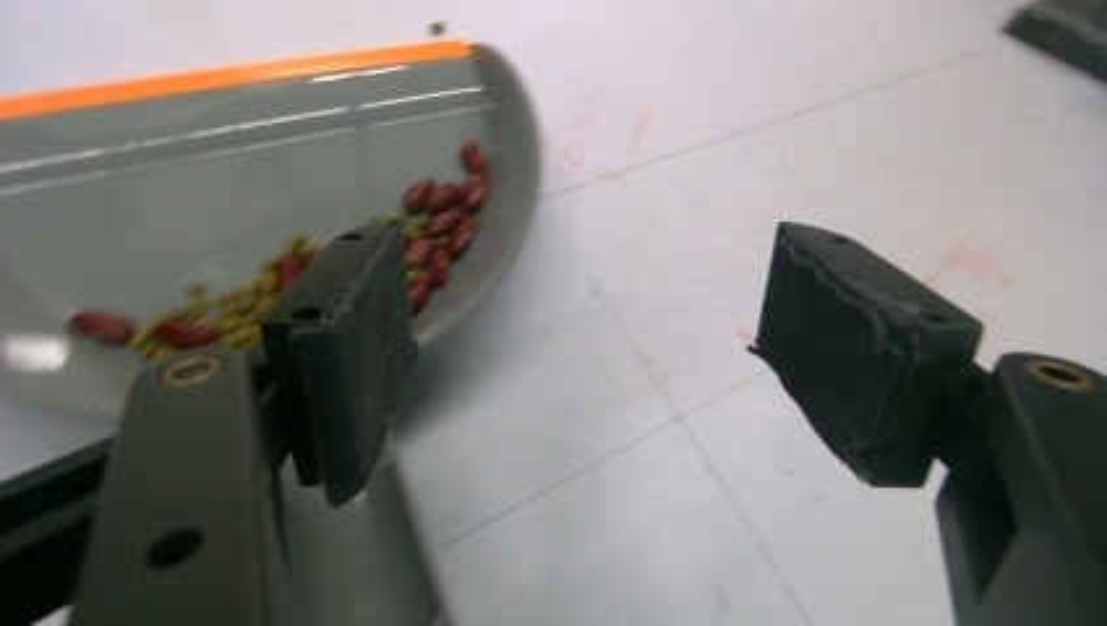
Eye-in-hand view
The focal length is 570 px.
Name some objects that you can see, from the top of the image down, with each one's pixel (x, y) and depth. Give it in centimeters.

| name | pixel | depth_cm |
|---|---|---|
| red bean | [476, 163] | 20.8 |
| red bean | [476, 189] | 20.1 |
| red bean | [419, 194] | 19.6 |
| red bean | [445, 196] | 19.7 |
| gray dustpan | [126, 196] | 18.0 |
| red bean | [442, 223] | 19.1 |
| red bean | [466, 230] | 19.1 |
| red bean | [416, 254] | 18.4 |
| red bean | [442, 259] | 18.5 |
| red bean | [288, 269] | 17.6 |
| red bean | [421, 290] | 17.8 |
| red bean | [95, 324] | 15.8 |
| red bean | [181, 335] | 16.1 |
| black object | [881, 366] | 8.6 |
| black object | [176, 517] | 6.0 |

